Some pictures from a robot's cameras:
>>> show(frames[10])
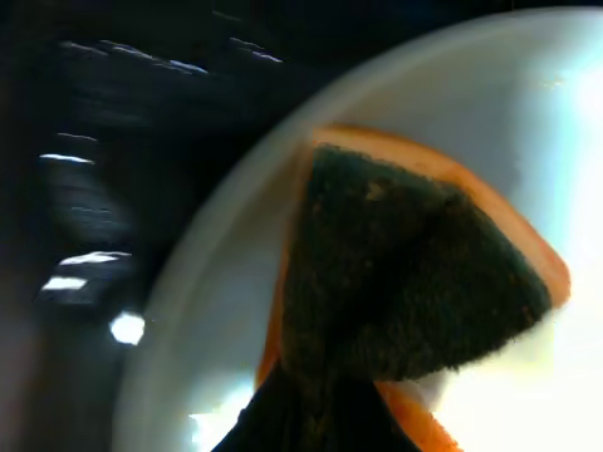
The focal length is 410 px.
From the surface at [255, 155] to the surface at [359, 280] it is 3.6 centimeters.
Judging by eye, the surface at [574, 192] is 9.8 centimeters from the camera.
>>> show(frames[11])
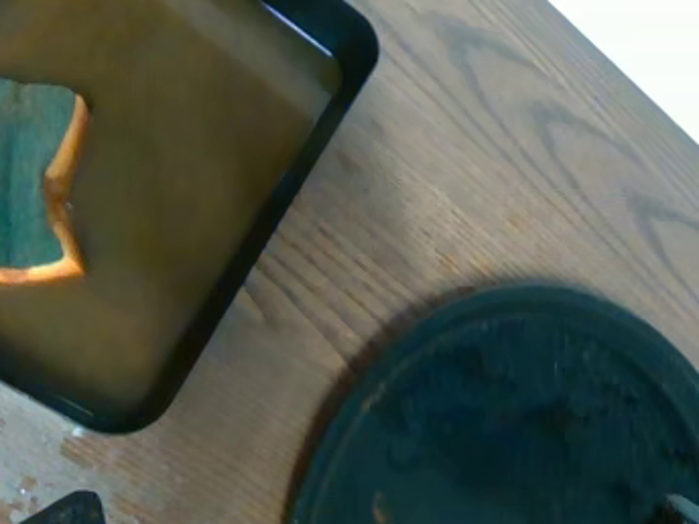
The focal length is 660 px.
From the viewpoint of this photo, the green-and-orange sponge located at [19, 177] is 30.1 centimeters away.
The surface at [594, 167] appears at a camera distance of 49.6 centimeters.
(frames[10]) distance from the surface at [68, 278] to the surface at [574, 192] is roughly 12.1 centimeters
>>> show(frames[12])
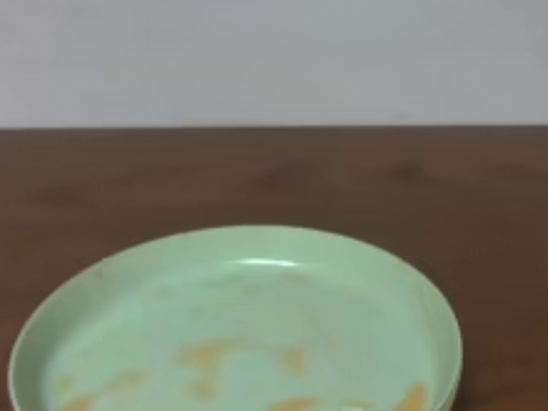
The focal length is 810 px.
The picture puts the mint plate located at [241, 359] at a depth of 36.3 centimeters.
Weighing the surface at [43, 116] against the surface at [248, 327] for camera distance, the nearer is the surface at [248, 327].
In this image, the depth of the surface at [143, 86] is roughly 61.0 centimeters.
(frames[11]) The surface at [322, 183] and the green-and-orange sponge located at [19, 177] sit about 16.2 centimeters from each other.
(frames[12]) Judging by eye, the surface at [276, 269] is 41.4 centimeters from the camera.
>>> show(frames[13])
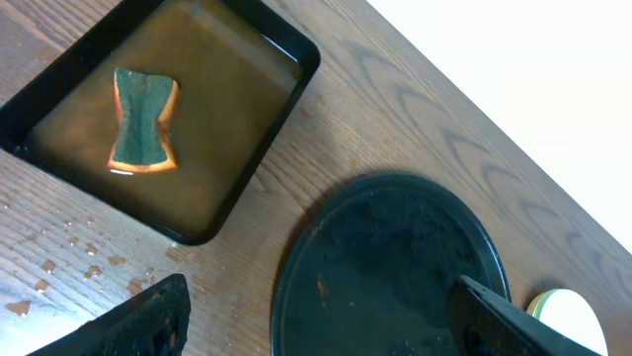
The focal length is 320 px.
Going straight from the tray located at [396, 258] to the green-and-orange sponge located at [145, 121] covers 32.4 centimeters.
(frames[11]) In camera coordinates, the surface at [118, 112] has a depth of 35.4 centimeters.
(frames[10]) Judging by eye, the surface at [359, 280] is 7.8 centimeters from the camera.
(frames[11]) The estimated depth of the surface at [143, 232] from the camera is 34.3 centimeters.
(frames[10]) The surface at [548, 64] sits 9.0 centimeters from the camera.
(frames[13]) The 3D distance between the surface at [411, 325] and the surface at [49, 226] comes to 39.4 centimeters.
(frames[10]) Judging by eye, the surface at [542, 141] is 9.4 centimeters from the camera.
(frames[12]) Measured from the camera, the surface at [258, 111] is 61.8 centimeters away.
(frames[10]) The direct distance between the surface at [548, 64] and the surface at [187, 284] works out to 9.5 centimeters.
